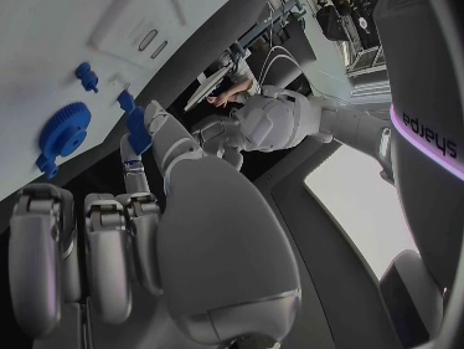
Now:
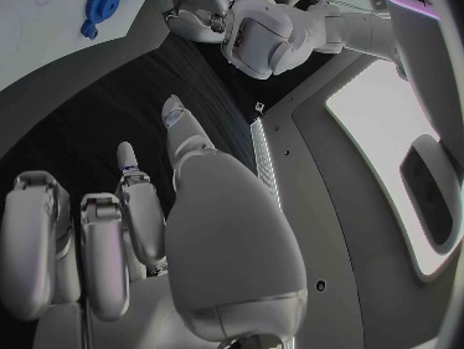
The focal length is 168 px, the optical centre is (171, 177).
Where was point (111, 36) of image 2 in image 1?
[82, 148]
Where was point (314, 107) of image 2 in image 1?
[293, 185]
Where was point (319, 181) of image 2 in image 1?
[298, 259]
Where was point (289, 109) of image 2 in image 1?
[268, 187]
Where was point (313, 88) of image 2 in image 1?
[292, 165]
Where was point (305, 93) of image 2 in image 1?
[284, 170]
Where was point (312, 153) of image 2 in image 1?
[290, 231]
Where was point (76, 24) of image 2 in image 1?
[29, 159]
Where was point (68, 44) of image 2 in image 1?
[22, 177]
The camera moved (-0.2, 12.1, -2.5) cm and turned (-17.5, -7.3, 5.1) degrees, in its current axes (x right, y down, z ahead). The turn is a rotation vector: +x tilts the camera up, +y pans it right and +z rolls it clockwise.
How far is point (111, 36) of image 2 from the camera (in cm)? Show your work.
Match in image 1: (82, 148)
Lens distortion: too large to triangulate
Depth by eye ≈ 28.1 cm
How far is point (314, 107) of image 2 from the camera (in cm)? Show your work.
Match in image 1: (293, 185)
Lens distortion: too large to triangulate
Depth by eye ≈ 194.0 cm
